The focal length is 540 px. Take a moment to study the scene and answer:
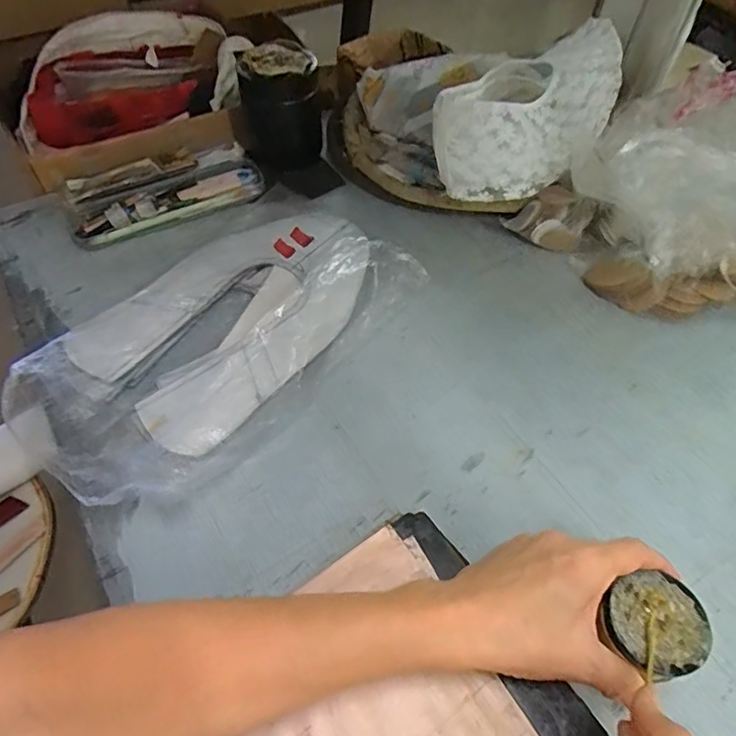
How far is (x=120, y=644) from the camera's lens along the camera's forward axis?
253 millimetres

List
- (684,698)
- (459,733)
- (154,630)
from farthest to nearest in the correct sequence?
(684,698)
(459,733)
(154,630)

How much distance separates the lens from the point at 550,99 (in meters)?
0.564

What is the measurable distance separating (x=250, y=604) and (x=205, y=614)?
2.5 cm

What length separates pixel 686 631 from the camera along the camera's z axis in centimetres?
31.3

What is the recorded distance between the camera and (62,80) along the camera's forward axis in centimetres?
67.7

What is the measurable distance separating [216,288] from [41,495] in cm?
34.8

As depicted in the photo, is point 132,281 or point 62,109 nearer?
point 132,281

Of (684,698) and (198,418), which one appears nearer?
(684,698)

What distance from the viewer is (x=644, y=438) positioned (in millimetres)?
465

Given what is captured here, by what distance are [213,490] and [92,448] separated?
4.09 inches

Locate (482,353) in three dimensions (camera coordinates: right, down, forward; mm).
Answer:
(109, -13, 515)

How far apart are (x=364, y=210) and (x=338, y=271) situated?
163mm

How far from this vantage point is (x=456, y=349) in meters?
0.518

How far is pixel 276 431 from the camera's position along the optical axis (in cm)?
45.0

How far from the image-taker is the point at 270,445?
0.446 metres

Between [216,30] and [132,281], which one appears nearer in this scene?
[132,281]

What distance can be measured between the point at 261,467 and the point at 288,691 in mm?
192

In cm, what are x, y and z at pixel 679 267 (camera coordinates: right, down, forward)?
(28.5, -9.2, 49.4)

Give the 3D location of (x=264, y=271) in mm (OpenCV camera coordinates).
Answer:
(-108, -100, 558)

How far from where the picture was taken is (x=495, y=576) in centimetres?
30.8

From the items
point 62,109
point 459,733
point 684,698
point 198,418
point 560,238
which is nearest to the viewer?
point 459,733

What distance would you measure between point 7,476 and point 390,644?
579 mm
